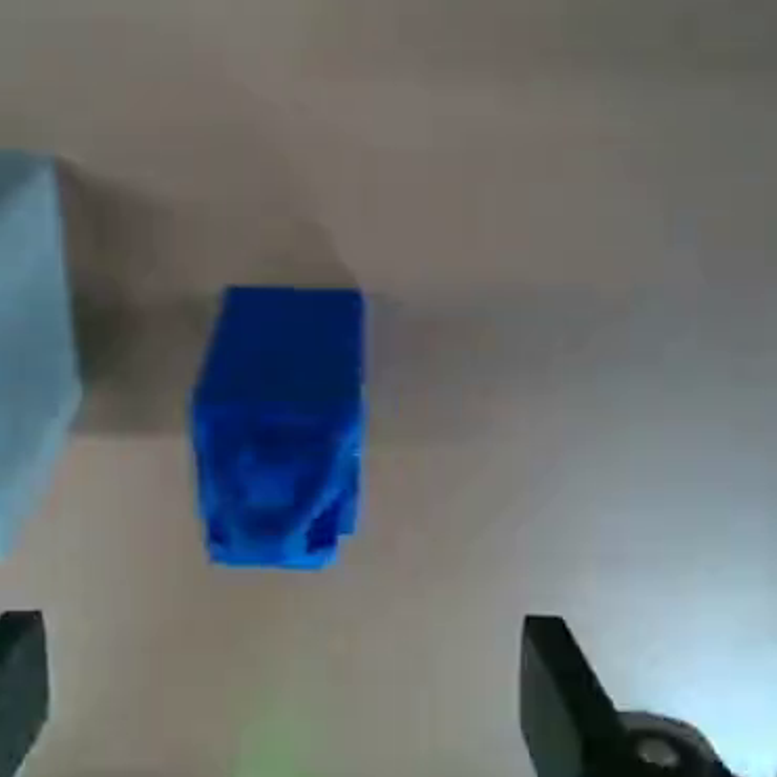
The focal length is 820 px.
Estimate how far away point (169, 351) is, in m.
0.282
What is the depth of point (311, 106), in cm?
23.6
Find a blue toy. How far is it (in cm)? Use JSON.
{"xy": [278, 404], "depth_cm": 21.0}
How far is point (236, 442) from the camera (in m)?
0.209
